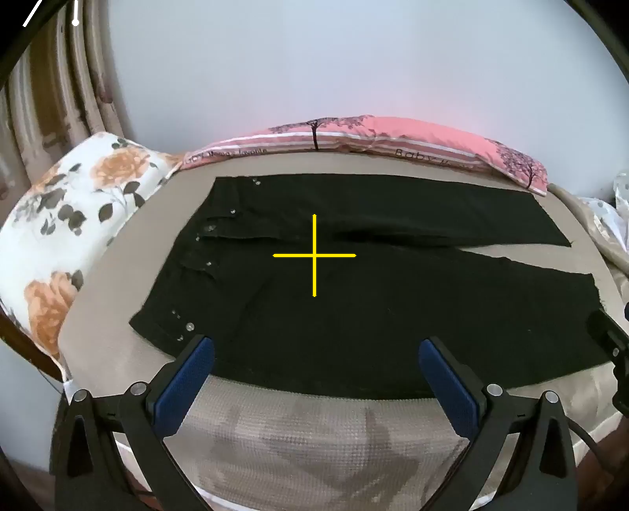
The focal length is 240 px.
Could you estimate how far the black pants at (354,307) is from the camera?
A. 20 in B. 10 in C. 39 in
B

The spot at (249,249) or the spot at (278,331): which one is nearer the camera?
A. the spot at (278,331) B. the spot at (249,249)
A

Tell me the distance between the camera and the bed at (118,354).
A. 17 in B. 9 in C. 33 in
B

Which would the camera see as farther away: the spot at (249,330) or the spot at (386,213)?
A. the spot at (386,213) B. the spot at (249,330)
A

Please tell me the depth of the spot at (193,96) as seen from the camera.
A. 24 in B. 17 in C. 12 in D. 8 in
A

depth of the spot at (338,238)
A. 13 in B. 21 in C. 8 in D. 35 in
A

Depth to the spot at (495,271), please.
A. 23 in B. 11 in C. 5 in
B

